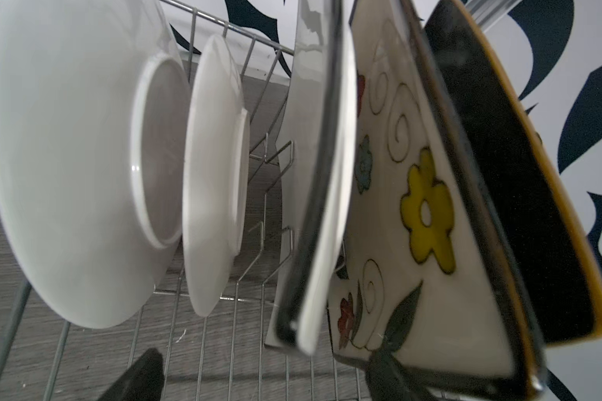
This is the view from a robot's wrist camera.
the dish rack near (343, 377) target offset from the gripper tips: Right by 8.1cm, down by 17.9cm, forward by 10.9cm
